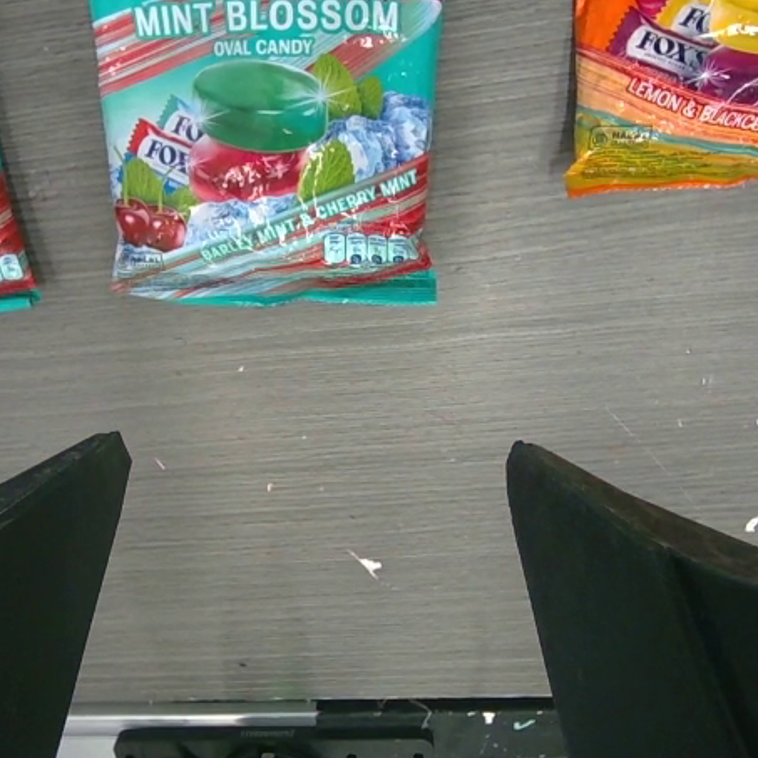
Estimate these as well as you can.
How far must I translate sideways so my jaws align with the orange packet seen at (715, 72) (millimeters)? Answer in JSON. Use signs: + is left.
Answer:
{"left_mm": -137}
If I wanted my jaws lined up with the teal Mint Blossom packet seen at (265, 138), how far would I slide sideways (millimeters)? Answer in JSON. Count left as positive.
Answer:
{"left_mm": 20}
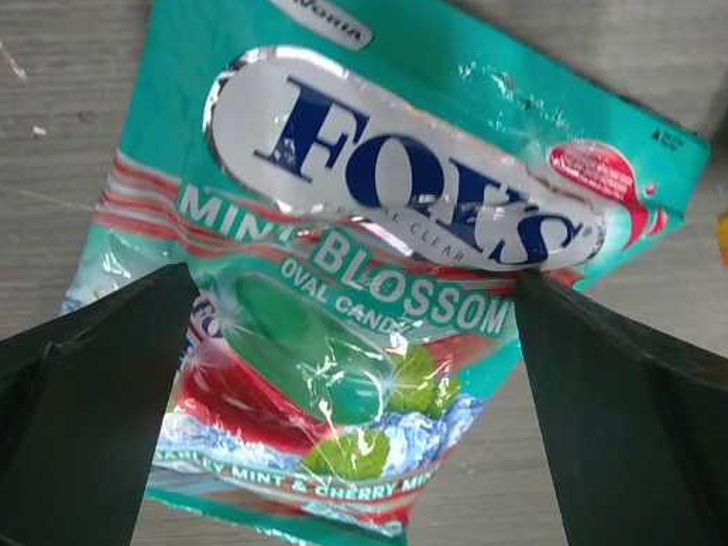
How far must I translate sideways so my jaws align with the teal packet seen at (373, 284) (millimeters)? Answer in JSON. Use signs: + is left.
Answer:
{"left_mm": -6}
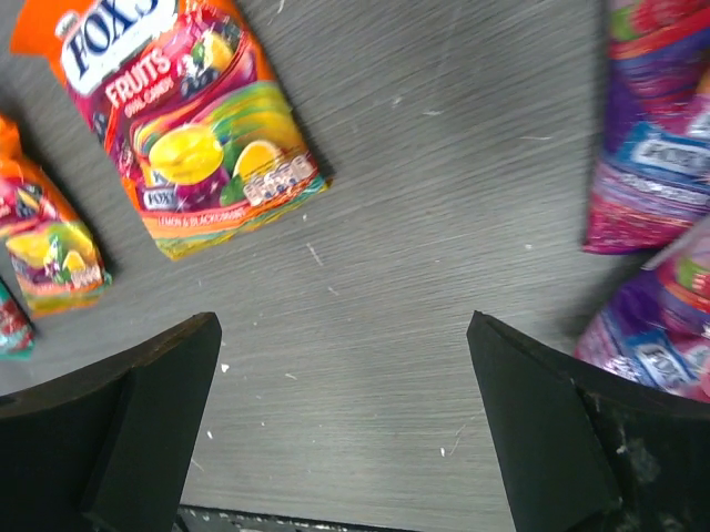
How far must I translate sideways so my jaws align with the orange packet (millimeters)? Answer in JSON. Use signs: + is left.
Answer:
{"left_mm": 80}
